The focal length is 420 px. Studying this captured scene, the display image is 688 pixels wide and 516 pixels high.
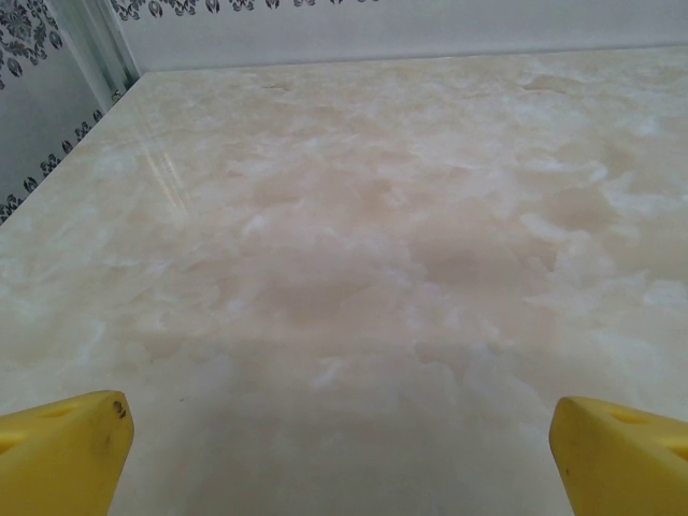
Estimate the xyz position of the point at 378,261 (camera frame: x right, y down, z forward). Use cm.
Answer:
(2.1, 0.0, 21.6)

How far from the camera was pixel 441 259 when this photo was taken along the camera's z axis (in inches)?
8.37

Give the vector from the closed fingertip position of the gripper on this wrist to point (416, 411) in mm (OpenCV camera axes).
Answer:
(30, 23, 69)

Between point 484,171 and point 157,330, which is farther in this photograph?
point 484,171

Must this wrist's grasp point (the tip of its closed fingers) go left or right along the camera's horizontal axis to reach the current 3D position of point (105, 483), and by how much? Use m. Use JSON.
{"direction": "left", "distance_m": 0.049}

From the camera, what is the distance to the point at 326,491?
0.482ft

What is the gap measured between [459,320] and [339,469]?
3.18 inches

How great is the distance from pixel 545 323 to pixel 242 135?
9.49 inches

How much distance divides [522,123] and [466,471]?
0.234 meters

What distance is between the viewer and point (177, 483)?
15.4 cm

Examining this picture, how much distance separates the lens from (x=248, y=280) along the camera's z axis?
8.56 inches

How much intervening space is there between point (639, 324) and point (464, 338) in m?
0.073

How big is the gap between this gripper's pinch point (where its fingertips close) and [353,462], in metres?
0.070

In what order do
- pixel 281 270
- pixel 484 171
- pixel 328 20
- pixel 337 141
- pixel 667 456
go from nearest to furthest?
pixel 667 456, pixel 281 270, pixel 484 171, pixel 337 141, pixel 328 20

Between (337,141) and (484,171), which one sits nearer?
(484,171)

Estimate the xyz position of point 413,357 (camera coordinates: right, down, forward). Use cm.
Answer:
(3.2, 4.0, 17.8)

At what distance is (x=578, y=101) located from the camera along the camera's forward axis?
29.8 centimetres

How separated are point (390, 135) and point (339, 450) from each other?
212 mm

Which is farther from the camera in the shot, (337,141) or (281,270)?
(337,141)

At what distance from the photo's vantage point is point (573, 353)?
0.171 m

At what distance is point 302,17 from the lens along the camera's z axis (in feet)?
1.315

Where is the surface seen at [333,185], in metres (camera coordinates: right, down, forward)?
(-0.002, -0.047, 0.262)

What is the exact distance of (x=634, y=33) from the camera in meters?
0.362

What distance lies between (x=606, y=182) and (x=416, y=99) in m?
0.149

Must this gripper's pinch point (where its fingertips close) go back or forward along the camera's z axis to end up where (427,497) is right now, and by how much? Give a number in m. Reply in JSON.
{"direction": "forward", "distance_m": 0.048}

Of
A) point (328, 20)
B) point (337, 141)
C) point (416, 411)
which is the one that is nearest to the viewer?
point (416, 411)

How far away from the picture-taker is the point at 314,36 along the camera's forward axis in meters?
0.410
